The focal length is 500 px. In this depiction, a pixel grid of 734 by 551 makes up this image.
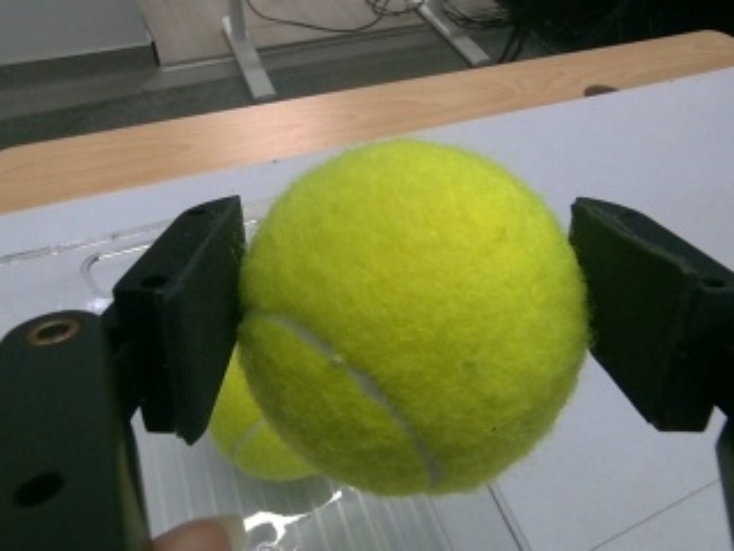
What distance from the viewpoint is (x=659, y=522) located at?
229mm

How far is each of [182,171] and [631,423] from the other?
1.149ft

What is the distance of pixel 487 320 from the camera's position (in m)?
0.082

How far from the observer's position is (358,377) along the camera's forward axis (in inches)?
3.29

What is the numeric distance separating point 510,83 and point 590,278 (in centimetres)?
45.7

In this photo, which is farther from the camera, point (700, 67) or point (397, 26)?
point (397, 26)

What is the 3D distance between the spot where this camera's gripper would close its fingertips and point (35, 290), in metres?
0.199

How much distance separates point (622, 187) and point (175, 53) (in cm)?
171.6

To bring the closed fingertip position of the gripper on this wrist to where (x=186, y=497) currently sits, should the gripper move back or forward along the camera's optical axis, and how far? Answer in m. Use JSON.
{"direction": "forward", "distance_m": 0.115}

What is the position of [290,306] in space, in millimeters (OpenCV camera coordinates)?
(-14, 6, 90)

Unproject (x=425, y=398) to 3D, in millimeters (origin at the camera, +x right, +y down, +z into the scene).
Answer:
(10, 20, 82)

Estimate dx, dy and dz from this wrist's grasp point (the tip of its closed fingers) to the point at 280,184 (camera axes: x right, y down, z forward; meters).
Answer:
(-0.067, -0.060, 0.247)

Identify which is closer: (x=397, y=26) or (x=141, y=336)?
(x=141, y=336)

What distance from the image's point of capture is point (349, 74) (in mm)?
1716

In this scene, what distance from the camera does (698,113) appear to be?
453 mm

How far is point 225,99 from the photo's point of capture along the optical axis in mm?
1580

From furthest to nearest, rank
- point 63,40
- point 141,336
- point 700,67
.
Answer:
point 63,40, point 700,67, point 141,336

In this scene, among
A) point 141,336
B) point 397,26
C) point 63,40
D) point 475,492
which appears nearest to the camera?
point 141,336

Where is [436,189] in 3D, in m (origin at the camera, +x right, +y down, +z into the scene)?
(0.012, -0.015, 0.088)

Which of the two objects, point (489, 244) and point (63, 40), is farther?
point (63, 40)

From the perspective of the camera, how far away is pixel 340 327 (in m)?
0.084

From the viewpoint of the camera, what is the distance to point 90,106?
150.2 cm

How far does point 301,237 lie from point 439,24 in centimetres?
210.2

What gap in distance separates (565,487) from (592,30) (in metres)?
1.688

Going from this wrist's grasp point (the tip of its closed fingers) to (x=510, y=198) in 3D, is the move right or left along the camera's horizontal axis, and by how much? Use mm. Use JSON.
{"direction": "right", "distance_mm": 21}

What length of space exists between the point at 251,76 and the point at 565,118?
4.478 feet

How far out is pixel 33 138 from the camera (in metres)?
1.394
